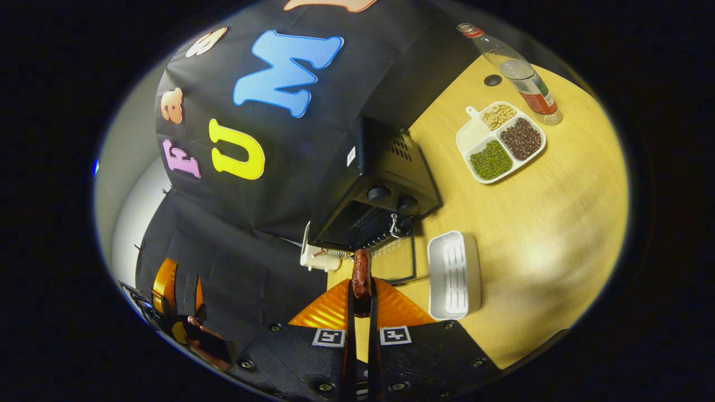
Depth ordering question: the food at pixel [361, 279] in front of pixel [374, 71] relative to the camera?
yes
Which is the far one, pixel [236, 215] or pixel [224, 139]?
pixel [236, 215]
How far does the camera sit from pixel [310, 296]?
114.6 cm
